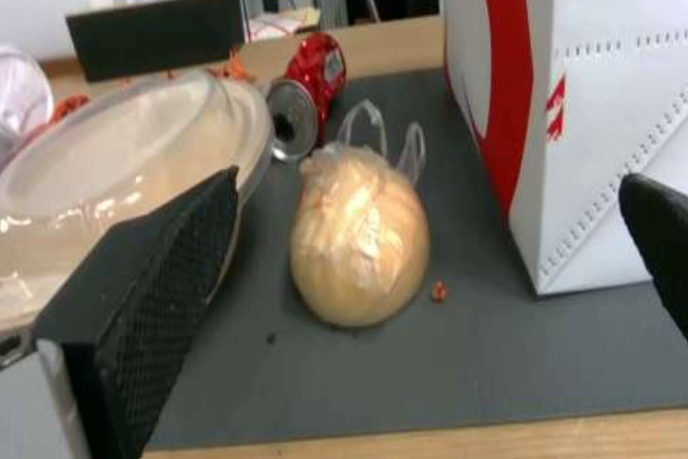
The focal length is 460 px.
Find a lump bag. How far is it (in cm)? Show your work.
Pixel: (361, 237)
Edges: (295, 214), (426, 214)
Size in the image = 426 - 295 = 131 px
Physical size ≈ 7.0 cm
Depth = focal length * physical size / size in the image = 460 * 7.0 / 131 = 24.6 cm
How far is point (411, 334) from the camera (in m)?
0.229
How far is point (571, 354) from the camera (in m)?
0.207
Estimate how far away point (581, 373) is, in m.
0.199
